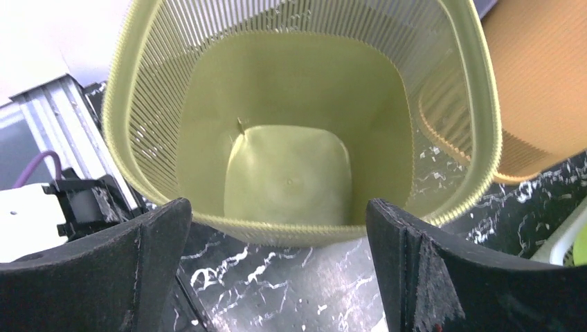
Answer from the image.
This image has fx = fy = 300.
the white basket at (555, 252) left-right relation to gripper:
right
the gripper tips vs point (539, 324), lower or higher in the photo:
higher
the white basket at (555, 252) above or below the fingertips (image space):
below
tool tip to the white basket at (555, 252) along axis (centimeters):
6.5
